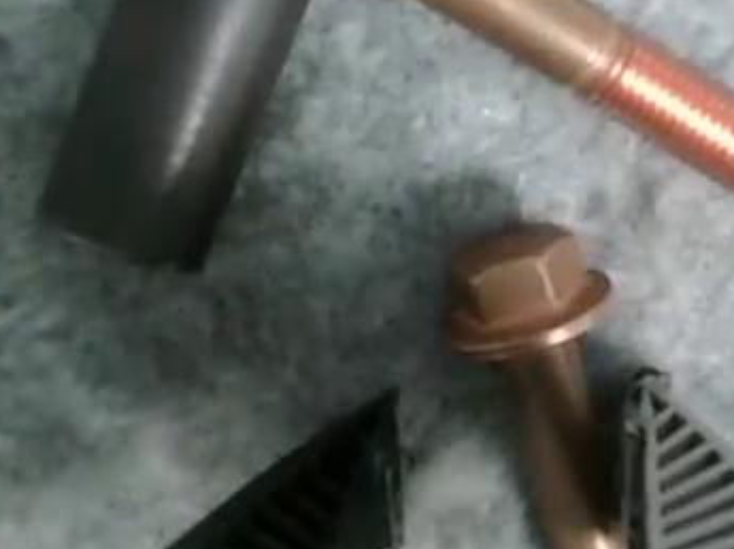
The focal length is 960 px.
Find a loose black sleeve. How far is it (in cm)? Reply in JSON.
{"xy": [179, 90], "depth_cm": 9.6}
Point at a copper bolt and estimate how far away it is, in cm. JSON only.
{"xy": [554, 416], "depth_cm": 11.3}
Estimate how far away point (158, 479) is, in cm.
11.5
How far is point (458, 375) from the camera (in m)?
0.117
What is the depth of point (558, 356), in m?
0.111
